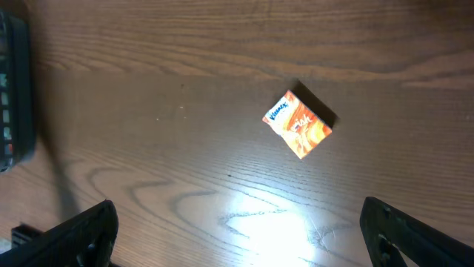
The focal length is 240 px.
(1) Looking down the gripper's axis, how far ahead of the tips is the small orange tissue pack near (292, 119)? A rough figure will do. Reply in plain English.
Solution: Estimated 20 centimeters.
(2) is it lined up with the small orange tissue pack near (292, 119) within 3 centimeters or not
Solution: no
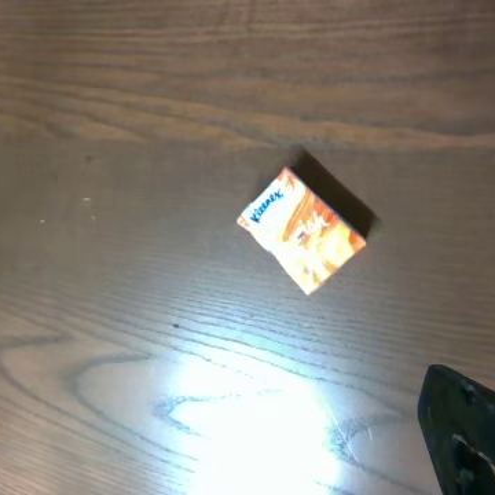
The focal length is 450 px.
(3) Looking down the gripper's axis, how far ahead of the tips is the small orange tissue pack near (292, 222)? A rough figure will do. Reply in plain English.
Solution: Estimated 20 centimeters.
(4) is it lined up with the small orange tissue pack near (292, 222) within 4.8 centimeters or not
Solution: no
